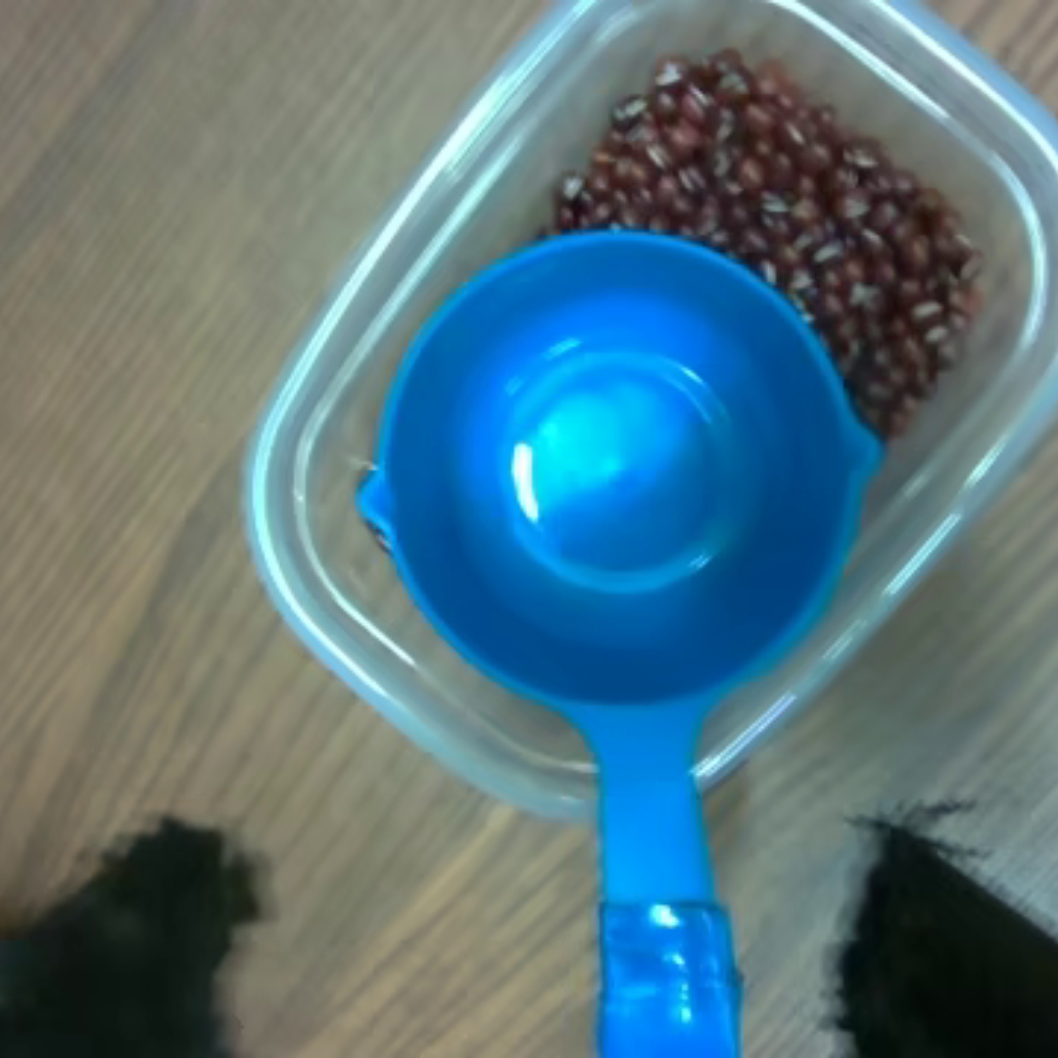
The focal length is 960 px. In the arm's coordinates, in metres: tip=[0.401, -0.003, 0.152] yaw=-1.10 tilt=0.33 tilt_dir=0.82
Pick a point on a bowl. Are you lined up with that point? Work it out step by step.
Bowl: pixel (909, 83)
Where the gripper would land: (608, 654)
Offset right in the image ~ 0.052 m
Offset up in the image ~ 0.105 m
Image right, in the arm's axes = (cos(yaw), sin(yaw)) = (cos(-1.10), sin(-1.10)) = (0.454, -0.891)
Image up, in the arm's axes = (-sin(yaw), cos(yaw)) = (0.891, 0.454)
Move = offset right * image right + offset up * image up = 0.052 * (0.454, -0.891) + 0.105 * (0.891, 0.454) = (0.117, 0.001) m
Target = tip + move = (0.401, -0.003) + (0.117, 0.001) = (0.518, -0.002) m
Length of the move = sqrt(0.117**2 + 0.001**2) = 0.117 m
Lined up (within 0.02 m)? 0.117 >= 0.02, so no
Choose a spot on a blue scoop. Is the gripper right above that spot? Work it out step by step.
Blue scoop: pixel (609, 498)
Where the gripper would land: (608, 654)
Offset right in the image ~ -0.001 m
Offset up in the image ~ 0.029 m
Image right, in the arm's axes = (cos(yaw), sin(yaw)) = (cos(-1.10), sin(-1.10)) = (0.454, -0.891)
Image up, in the arm's axes = (-sin(yaw), cos(yaw)) = (0.891, 0.454)
Move = offset right * image right + offset up * image up = -0.001 * (0.454, -0.891) + 0.029 * (0.891, 0.454) = (0.025, 0.014) m
Target = tip + move = (0.401, -0.003) + (0.025, 0.014) = (0.426, 0.011) m
Length of the move = sqrt(0.025**2 + 0.014**2) = 0.029 m
Lined up (within 0.02 m)? 0.029 >= 0.02, so no
